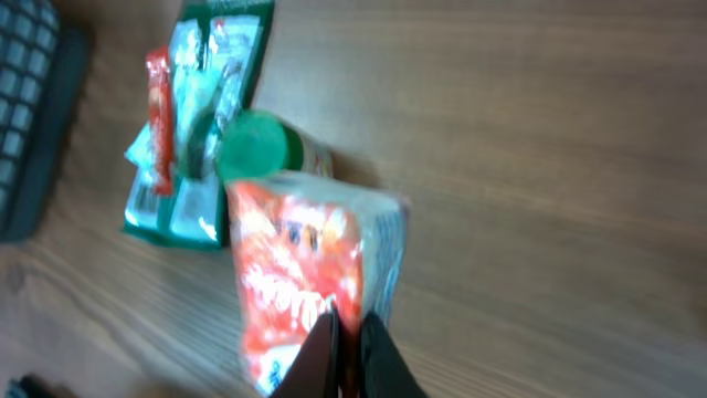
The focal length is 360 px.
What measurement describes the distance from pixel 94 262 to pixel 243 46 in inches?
12.55

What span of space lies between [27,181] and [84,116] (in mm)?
113

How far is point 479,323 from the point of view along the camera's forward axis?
0.263m

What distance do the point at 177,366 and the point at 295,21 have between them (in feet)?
1.227

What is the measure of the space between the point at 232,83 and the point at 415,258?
0.818 feet

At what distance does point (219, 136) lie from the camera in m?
0.358

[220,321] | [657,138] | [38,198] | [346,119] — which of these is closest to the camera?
[657,138]

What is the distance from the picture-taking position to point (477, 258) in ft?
0.884

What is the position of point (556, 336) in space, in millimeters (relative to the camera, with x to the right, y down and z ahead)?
(141, 95, 243)

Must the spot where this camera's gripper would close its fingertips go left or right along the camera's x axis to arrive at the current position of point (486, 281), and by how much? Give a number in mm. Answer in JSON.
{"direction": "right", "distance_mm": 101}

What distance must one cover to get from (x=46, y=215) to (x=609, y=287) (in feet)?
2.105

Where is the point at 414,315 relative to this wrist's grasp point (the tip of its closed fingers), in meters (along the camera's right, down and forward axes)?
(0.051, 0.058, 0.187)

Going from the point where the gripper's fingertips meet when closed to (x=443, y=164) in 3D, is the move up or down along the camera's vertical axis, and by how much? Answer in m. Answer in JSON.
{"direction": "up", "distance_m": 0.062}

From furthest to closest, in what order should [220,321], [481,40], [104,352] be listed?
[104,352] → [220,321] → [481,40]

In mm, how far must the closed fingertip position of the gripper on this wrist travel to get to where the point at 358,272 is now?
17

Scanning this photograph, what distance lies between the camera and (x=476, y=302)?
26.5cm

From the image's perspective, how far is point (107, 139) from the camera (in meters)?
0.457

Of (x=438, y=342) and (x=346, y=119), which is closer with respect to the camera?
(x=438, y=342)

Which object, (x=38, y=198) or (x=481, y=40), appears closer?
(x=481, y=40)

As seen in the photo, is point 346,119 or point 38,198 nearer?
point 346,119

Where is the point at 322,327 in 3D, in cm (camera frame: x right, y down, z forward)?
(-0.6, 2.9, 8.1)

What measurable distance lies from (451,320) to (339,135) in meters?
0.182

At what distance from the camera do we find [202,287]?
1.200 feet

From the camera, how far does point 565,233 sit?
24.9 centimetres

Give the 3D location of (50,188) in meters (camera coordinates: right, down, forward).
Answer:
(-0.416, -0.013, 0.492)

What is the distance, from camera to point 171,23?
44.0 centimetres

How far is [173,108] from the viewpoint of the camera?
35.1 centimetres
